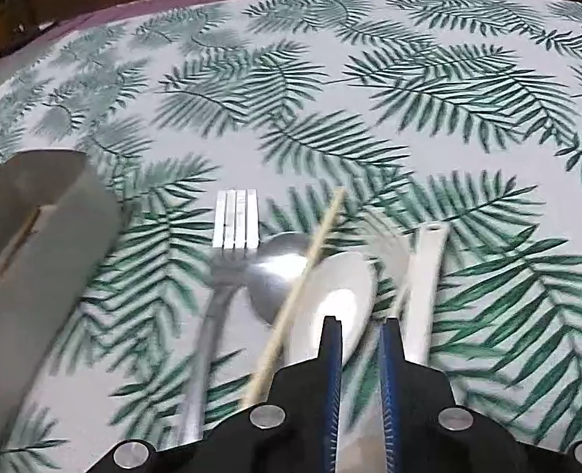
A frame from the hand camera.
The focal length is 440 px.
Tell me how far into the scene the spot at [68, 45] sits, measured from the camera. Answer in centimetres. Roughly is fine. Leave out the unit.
73
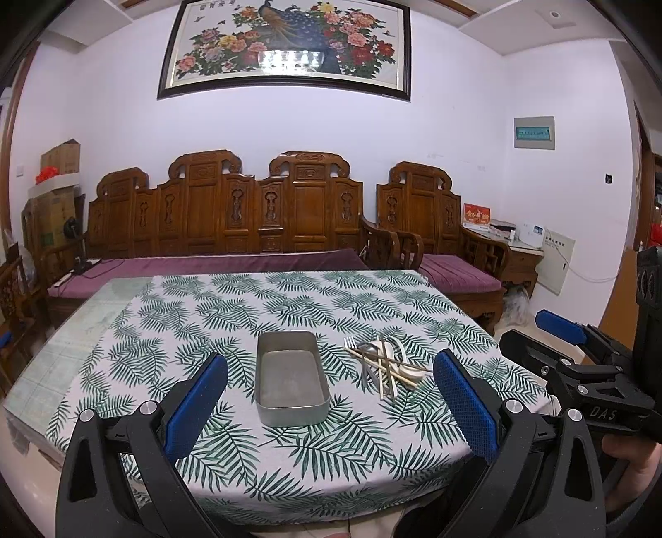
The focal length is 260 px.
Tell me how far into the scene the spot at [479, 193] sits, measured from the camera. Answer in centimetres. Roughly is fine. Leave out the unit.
179
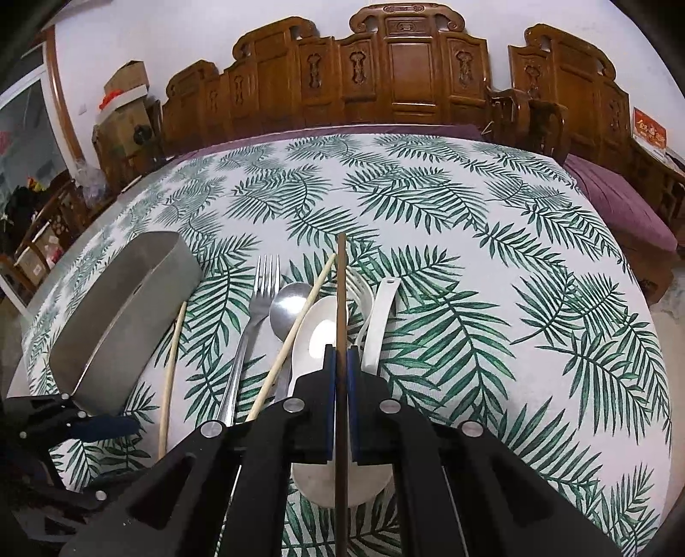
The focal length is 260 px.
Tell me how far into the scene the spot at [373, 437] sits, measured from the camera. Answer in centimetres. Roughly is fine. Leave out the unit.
7
